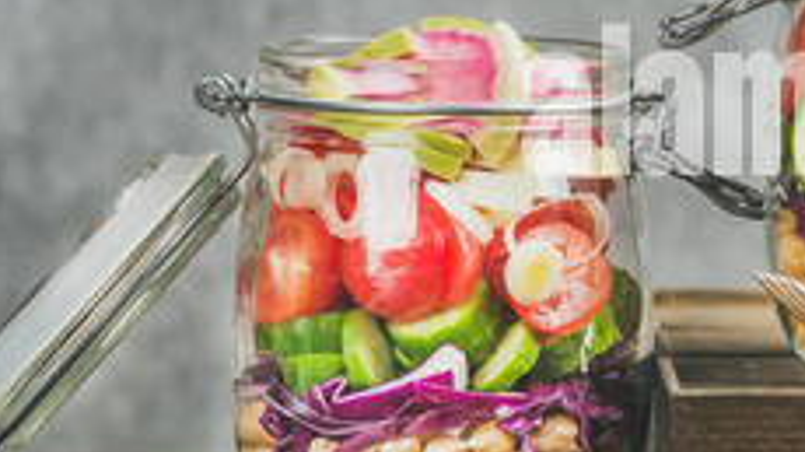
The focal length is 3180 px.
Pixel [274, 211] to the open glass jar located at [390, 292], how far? Roughly 4.7 cm in a straight line.
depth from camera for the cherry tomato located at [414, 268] That's 76.8 cm.
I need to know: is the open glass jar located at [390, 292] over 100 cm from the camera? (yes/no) No.
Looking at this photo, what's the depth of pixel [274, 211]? That's 79.9 cm.
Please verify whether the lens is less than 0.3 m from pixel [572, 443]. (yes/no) No.
